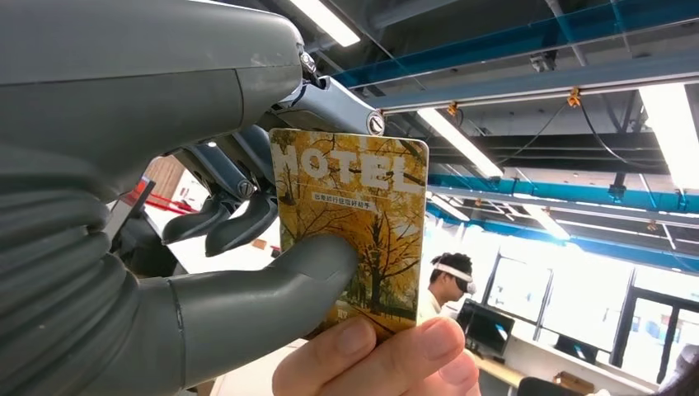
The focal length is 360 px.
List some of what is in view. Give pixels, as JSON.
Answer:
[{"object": "room key", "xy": [354, 239]}]

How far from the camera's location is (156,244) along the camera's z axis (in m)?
0.962
